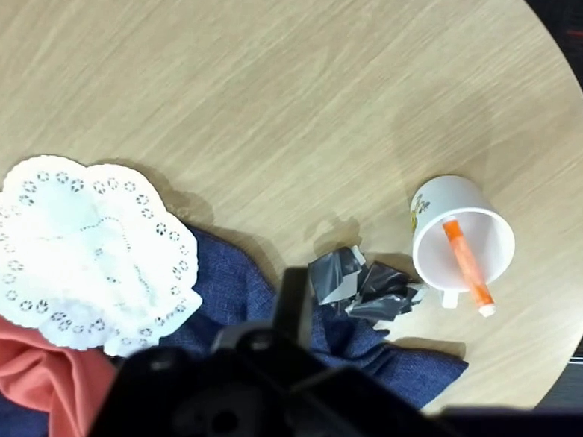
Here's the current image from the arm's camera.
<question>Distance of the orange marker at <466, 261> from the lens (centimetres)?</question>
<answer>About 50.6 centimetres.</answer>
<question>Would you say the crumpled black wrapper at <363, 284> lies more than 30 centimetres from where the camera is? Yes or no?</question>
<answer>Yes.</answer>
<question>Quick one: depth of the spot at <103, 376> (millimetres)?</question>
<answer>About 628 millimetres.</answer>
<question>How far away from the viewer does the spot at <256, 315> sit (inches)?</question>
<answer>About 23.6 inches.</answer>
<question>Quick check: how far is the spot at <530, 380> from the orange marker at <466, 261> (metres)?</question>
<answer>About 0.301 metres.</answer>
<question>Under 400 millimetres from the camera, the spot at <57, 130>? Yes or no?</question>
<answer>No.</answer>
